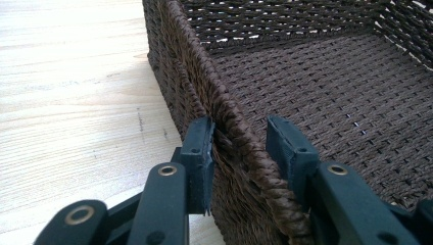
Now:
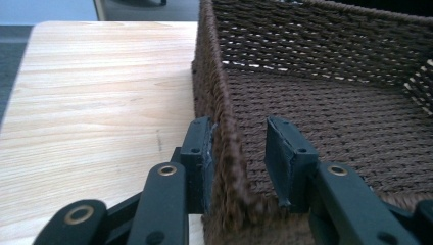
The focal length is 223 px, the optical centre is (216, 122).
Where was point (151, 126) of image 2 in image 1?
[131, 104]
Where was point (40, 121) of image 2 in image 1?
[1, 106]
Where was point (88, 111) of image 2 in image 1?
[57, 91]
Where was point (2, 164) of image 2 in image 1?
out of view
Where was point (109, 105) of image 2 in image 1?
[82, 83]
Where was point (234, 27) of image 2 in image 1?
out of view
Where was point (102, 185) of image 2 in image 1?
[78, 173]
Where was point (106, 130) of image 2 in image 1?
[80, 111]
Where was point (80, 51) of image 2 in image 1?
[44, 22]
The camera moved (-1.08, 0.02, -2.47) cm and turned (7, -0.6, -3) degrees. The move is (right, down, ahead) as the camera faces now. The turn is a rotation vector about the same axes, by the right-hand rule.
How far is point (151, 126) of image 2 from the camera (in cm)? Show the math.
Same point in image 1: (131, 104)
Lens distortion: small
Corrected for the turn = (131, 104) rotated by (-7, 0.6, 3) degrees = (134, 127)
Disparity in x = 134 - 151 = -17 px
Pixels from centre = 134 - 216 = -82 px
Depth = (focal length * move right - pixels from centre * move ahead) / disparity = (223 * (-1.08) - (-82) * (-2.47)) / (-17) = (-240.84 - 202.54) / (-17) = -443.38 / (-17) = 26.1 cm
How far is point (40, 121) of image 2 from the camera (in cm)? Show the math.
Same point in image 1: (1, 106)
Lens distortion: small
Corrected for the turn = (1, 106) rotated by (-7, 0.6, 3) degrees = (7, 122)
Disparity in x = 7 - 40 = -33 px
Pixels from centre = 7 - 216 = -209 px
Depth = (focal length * move right - pixels from centre * move ahead) / disparity = (223 * (-1.08) - (-209) * (-2.47)) / (-33) = (-240.84 - 516.23) / (-33) = -757.07 / (-33) = 22.9 cm
